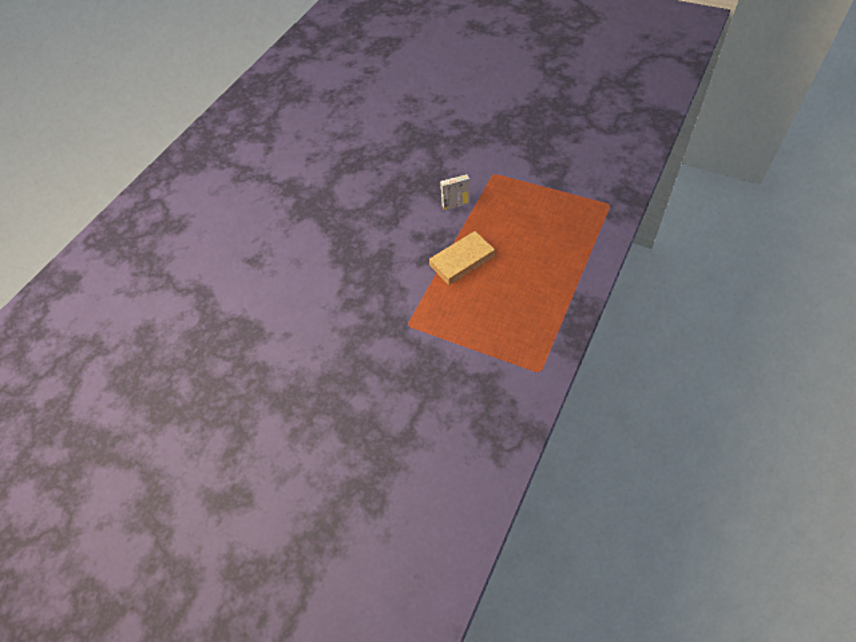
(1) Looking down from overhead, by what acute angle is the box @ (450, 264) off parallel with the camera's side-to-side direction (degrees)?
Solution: 36
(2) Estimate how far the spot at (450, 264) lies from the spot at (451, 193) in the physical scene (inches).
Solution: 6.5
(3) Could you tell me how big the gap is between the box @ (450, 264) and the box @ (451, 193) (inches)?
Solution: 3.6
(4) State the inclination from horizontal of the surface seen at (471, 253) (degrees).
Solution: 1
